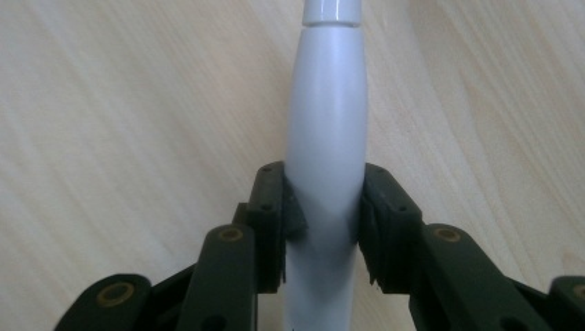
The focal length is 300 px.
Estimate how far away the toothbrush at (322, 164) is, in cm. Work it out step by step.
True size: about 2.3 cm
Edge pixels: (284, 163), (363, 167)
Size in pixels = sqrt((363 - 284)^2 + (167 - 163)^2) = 79 px
Depth = focal length * true size / size in pixels = 300 * 2.3 / 79 = 8.7 cm
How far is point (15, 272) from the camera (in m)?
0.147
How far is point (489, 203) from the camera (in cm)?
14.9
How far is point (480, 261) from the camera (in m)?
0.060
